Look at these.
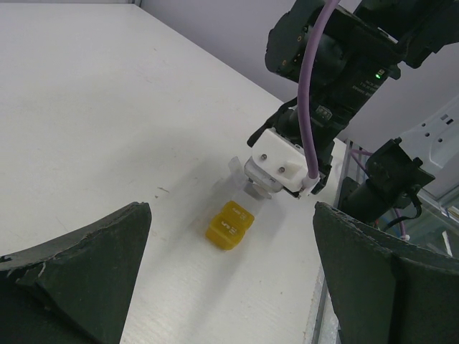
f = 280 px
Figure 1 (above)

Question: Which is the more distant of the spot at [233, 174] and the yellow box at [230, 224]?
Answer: the spot at [233, 174]

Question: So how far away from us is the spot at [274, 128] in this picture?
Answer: roughly 12.1 in

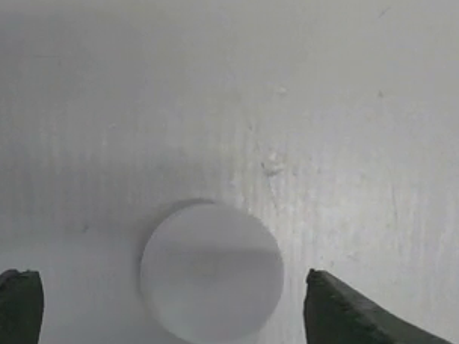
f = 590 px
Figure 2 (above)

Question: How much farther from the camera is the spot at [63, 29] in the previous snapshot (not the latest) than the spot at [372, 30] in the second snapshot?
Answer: 13.6 in

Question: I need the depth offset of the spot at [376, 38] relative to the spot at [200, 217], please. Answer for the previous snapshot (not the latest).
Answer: roughly -4.6 in

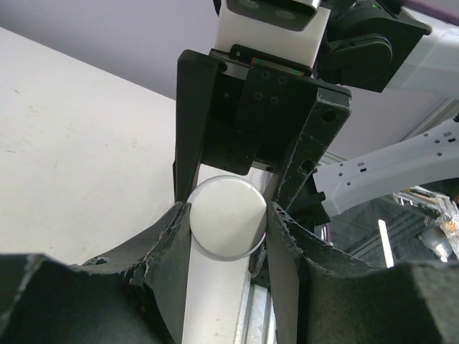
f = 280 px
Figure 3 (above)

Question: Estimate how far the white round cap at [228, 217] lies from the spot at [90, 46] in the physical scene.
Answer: roughly 26.5 in

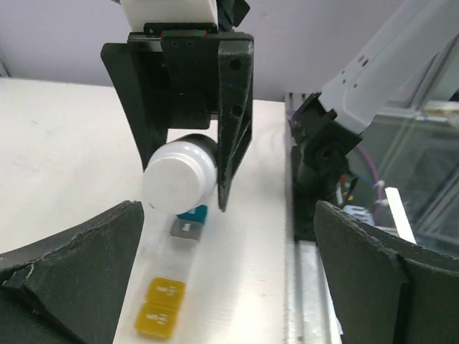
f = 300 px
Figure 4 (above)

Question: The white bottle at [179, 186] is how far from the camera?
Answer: roughly 7.3 in

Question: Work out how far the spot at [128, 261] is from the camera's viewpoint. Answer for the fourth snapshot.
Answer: roughly 5.2 in

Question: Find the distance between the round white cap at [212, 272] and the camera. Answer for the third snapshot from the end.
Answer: roughly 6.8 in

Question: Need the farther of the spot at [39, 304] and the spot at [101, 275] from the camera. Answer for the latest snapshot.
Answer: the spot at [101, 275]

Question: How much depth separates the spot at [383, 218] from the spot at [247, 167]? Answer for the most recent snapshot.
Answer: roughly 2.6 in

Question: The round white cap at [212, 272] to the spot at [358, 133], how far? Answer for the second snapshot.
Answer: roughly 2.4 in

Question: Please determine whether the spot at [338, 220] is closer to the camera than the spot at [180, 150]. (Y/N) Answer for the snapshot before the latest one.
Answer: N

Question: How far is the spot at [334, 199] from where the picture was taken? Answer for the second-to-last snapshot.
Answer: roughly 14.9 in

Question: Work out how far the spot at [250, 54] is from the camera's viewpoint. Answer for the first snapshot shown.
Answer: roughly 29.4 in

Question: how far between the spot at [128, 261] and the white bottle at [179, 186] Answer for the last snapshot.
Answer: roughly 2.5 in

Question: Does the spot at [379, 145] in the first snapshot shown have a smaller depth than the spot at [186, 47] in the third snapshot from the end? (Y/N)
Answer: N

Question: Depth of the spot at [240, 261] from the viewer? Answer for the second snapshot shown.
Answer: roughly 6.9 in

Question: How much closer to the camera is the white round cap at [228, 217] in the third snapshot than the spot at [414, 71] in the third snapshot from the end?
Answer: 1.9 in

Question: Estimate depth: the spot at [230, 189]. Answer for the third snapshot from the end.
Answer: roughly 6.9 in

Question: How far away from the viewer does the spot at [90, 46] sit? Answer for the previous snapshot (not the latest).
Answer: roughly 25.2 in

